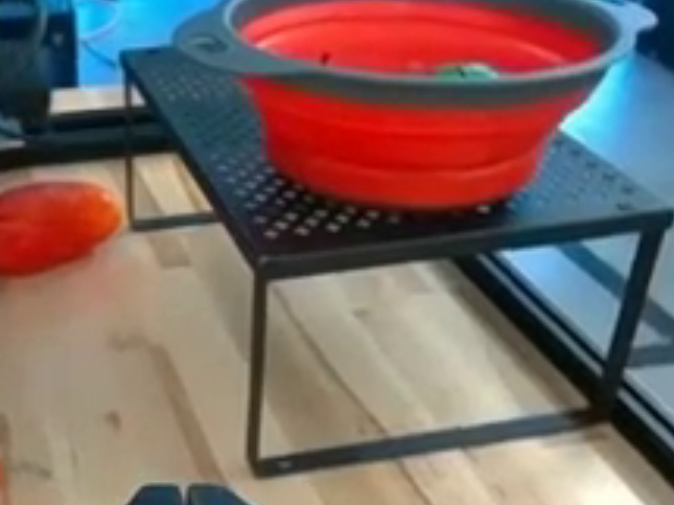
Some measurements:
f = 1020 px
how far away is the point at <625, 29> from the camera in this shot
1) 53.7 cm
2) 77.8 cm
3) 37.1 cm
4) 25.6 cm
1
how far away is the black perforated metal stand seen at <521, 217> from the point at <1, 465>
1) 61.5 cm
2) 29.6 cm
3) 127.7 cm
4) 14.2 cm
2
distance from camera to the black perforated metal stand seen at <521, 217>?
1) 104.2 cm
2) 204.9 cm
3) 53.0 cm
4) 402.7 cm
3
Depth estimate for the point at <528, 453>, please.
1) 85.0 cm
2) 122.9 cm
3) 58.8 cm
3
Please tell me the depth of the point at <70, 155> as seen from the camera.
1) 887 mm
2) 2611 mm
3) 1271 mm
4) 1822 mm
1
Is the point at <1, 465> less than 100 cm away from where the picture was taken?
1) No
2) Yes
2
